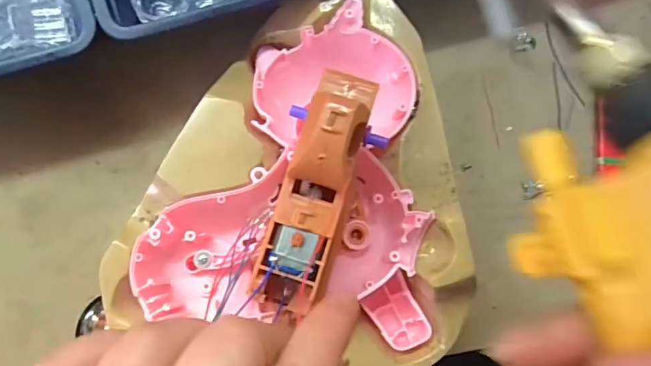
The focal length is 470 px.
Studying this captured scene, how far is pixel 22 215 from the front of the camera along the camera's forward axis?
0.797ft

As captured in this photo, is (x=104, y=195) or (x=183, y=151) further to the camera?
(x=104, y=195)

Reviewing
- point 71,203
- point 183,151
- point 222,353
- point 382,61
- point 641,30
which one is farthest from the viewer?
point 641,30

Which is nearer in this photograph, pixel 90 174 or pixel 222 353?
pixel 222 353

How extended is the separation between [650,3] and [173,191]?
0.30m

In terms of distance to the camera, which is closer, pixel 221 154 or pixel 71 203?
pixel 221 154

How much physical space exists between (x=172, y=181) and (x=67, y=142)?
0.306ft

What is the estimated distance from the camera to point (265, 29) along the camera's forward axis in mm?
239

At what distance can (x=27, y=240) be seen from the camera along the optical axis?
241 millimetres

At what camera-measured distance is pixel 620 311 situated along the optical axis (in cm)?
10.4

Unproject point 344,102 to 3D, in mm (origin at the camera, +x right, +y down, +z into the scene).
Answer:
(7, -28, 163)

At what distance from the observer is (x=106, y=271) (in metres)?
0.20

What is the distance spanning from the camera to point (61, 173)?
251 millimetres

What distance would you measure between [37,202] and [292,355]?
0.19 metres

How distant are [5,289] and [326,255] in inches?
7.08

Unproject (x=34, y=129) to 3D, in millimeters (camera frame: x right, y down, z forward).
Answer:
(-159, -29, 255)

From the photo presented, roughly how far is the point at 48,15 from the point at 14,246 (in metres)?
0.12

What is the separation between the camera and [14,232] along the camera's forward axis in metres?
0.24

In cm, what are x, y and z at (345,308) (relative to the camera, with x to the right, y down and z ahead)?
(0.6, 3.7, 13.9)

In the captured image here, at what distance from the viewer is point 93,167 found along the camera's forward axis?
251mm

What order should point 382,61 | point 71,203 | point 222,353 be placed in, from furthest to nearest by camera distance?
1. point 71,203
2. point 382,61
3. point 222,353

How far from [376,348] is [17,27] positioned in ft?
0.71

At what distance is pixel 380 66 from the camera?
0.23m
